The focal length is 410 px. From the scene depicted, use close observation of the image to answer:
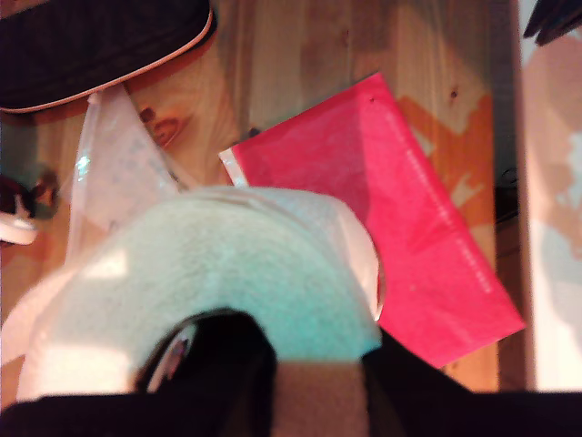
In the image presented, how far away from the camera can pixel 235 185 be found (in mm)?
394

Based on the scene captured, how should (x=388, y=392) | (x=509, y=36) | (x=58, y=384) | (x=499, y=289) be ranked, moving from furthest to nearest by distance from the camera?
1. (x=509, y=36)
2. (x=499, y=289)
3. (x=58, y=384)
4. (x=388, y=392)

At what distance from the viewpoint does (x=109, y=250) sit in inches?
3.97

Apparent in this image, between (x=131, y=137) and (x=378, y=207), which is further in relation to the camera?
(x=131, y=137)

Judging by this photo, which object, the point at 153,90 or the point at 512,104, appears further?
the point at 153,90

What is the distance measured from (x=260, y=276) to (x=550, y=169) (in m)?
0.36

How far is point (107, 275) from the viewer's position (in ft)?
0.33

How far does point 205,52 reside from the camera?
0.42 meters

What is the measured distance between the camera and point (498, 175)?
375 mm

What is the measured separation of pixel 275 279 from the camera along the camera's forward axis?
0.315 ft

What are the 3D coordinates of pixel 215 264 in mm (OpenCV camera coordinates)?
(-19, 10, 97)

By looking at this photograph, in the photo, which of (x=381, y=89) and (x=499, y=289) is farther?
(x=381, y=89)

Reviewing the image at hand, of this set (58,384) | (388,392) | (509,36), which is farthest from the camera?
(509,36)

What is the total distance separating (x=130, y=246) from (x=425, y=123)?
13.53 inches

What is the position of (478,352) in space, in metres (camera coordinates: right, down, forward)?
(0.155, 0.111, 0.355)

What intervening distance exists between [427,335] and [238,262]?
12.00 inches

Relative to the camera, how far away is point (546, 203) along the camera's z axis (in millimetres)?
365

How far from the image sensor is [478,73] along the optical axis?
38.9 cm

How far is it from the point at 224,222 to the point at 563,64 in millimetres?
414

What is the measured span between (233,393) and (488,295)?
33.3cm

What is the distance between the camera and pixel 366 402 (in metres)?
0.09

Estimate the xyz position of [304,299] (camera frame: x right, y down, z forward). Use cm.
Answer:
(0.2, 1.8, 9.6)

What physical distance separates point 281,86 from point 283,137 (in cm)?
5.4
